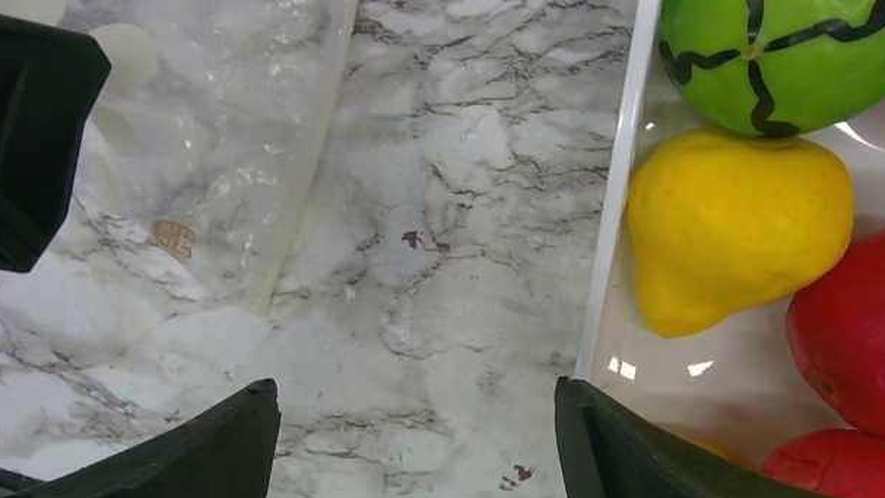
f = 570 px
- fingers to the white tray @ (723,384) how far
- 177mm
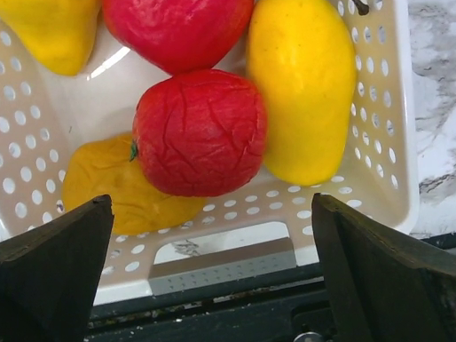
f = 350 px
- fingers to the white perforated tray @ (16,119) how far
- 132mm
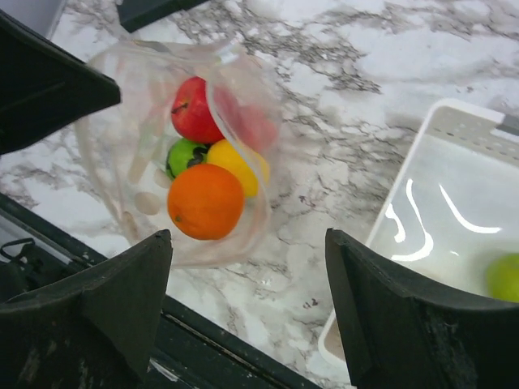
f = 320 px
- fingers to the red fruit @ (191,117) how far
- 224mm
